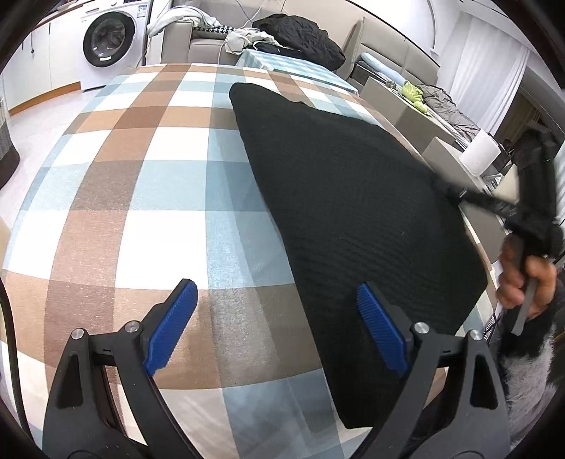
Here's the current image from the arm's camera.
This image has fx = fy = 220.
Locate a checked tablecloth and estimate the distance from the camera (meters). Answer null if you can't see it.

(159, 177), 0.19 m

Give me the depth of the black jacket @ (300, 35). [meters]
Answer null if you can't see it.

around 1.40 m

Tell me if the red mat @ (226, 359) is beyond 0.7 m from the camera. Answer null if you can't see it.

null

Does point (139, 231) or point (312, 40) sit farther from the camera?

point (312, 40)

